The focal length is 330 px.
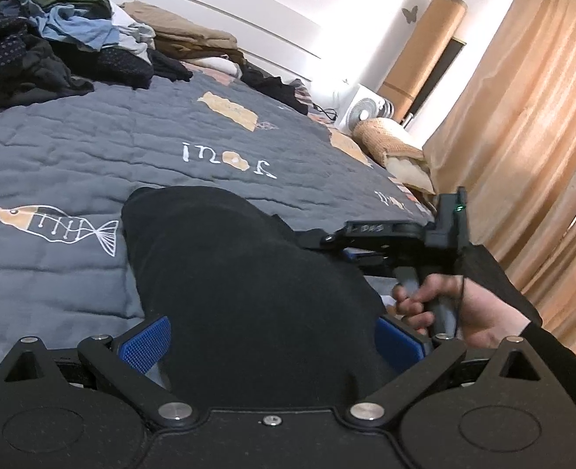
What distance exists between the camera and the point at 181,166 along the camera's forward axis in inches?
19.06

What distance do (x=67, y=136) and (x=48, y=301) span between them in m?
0.30

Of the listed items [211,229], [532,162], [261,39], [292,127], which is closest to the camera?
[211,229]

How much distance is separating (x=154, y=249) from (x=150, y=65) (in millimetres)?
737

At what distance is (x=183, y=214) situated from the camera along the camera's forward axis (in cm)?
28.6

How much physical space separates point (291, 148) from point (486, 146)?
129.8 centimetres

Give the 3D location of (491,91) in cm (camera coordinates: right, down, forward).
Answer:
(117.3, -80.8, 147.3)

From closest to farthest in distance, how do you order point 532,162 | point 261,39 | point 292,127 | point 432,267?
1. point 432,267
2. point 292,127
3. point 532,162
4. point 261,39

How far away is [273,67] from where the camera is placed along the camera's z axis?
5.915 ft

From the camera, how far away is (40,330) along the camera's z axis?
0.18 metres

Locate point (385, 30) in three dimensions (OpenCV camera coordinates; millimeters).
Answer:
(725, -1467, 1965)

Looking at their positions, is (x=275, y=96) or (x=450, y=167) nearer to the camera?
(x=275, y=96)

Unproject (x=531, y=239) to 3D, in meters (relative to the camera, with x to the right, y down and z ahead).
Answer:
(1.155, 0.020, 1.229)

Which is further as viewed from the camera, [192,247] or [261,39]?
[261,39]

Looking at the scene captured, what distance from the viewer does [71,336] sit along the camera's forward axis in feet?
0.63

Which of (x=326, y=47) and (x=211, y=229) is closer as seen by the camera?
(x=211, y=229)

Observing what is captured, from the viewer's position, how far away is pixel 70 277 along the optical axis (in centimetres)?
22.8

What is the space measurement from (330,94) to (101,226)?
6.884 feet

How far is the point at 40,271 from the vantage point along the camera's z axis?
0.21 meters

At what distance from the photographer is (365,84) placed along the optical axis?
219.0 centimetres

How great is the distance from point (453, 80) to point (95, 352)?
232.1 cm

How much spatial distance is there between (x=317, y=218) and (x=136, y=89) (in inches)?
22.28

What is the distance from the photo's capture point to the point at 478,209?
5.176ft
